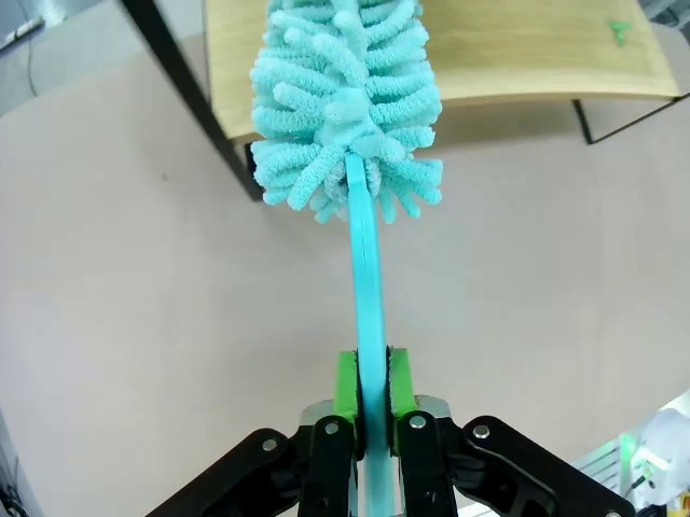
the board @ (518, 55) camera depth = 23 cm
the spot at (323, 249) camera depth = 38 cm
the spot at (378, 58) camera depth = 13 cm
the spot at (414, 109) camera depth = 13 cm
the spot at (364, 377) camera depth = 12 cm
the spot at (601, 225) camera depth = 40 cm
